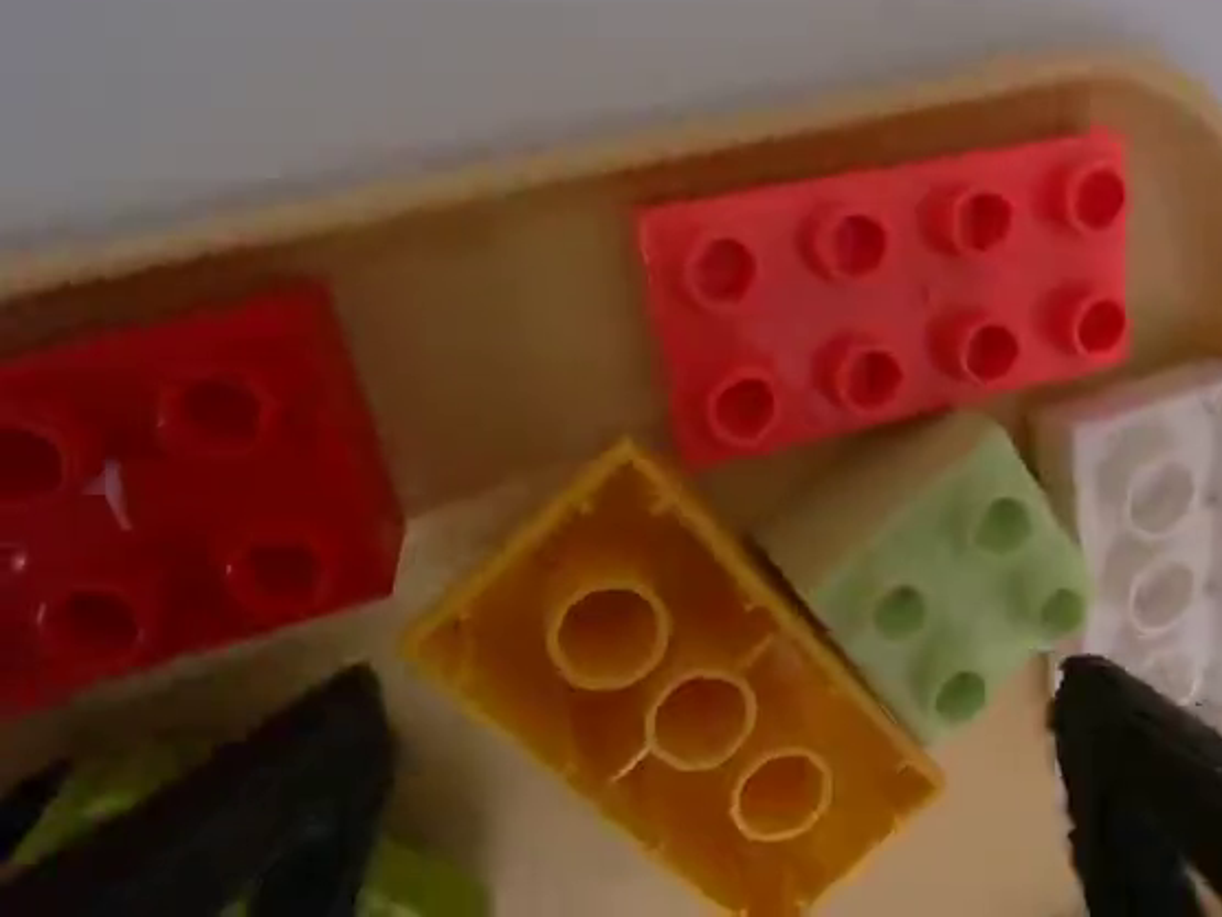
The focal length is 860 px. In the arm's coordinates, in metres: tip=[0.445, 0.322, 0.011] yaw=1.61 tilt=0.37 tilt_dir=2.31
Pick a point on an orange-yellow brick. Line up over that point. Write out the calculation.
Orange-yellow brick: pixel (680, 689)
Where the gripper would land: (715, 688)
Gap right in the image ~ -0.004 m
Gap up in the image ~ -0.002 m
Image right, in the arm's axes = (cos(yaw), sin(yaw)) = (cos(1.61), sin(1.61)) = (-0.039, 0.999)
Image up, in the arm's axes = (-sin(yaw), cos(yaw)) = (-0.999, -0.039)
Move = gap right * image right + gap up * image up = -0.004 * (-0.039, 0.999) + (-0.002) * (-0.999, -0.039) = (0.002, -0.004) m
Target = tip + move = (0.445, 0.322) + (0.002, -0.004) = (0.447, 0.318) m
Length of the move = sqrt(0.002**2 + (-0.004)**2) = 0.004 m
Lined up already (within 0.02 m)? 0.004 < 0.02, so yes
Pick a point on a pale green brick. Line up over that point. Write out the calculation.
Pale green brick: pixel (970, 577)
Where the gripper would land: (715, 688)
Gap right in the image ~ 0.034 m
Gap up in the image ~ 0.008 m
Image right, in the arm's axes = (cos(yaw), sin(yaw)) = (cos(1.61), sin(1.61)) = (-0.039, 0.999)
Image up, in the arm's axes = (-sin(yaw), cos(yaw)) = (-0.999, -0.039)
Move = gap right * image right + gap up * image up = 0.034 * (-0.039, 0.999) + 0.008 * (-0.999, -0.039) = (-0.009, 0.034) m
Target = tip + move = (0.445, 0.322) + (-0.009, 0.034) = (0.436, 0.356) m
Length of the move = sqrt((-0.009)**2 + 0.034**2) = 0.035 m
Lined up already (within 0.02 m)? 0.035 >= 0.02, so no
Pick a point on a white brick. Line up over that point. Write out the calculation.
White brick: pixel (1159, 524)
Where the gripper would land: (715, 688)
Gap right in the image ~ 0.069 m
Gap up in the image ~ 0.008 m
Image right, in the arm's axes = (cos(yaw), sin(yaw)) = (cos(1.61), sin(1.61)) = (-0.039, 0.999)
Image up, in the arm's axes = (-sin(yaw), cos(yaw)) = (-0.999, -0.039)
Move = gap right * image right + gap up * image up = 0.069 * (-0.039, 0.999) + 0.008 * (-0.999, -0.039) = (-0.011, 0.069) m
Target = tip + move = (0.445, 0.322) + (-0.011, 0.069) = (0.434, 0.391) m
Length of the move = sqrt((-0.011)**2 + 0.069**2) = 0.070 m
Lined up already (within 0.02 m)? 0.070 >= 0.02, so no
